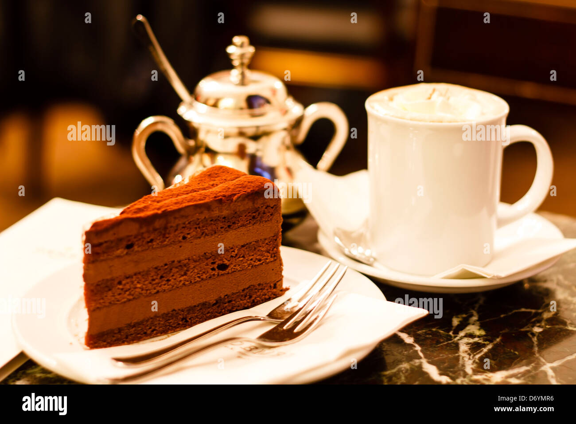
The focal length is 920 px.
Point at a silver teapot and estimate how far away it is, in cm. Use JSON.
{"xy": [235, 122], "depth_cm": 55.1}
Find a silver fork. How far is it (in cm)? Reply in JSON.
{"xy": [265, 339], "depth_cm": 43.0}
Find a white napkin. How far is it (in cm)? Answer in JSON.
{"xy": [256, 358], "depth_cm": 42.1}
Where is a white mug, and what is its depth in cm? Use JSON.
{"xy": [441, 188], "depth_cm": 48.6}
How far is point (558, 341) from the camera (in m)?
0.459
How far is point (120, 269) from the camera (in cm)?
45.3
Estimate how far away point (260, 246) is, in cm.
49.4
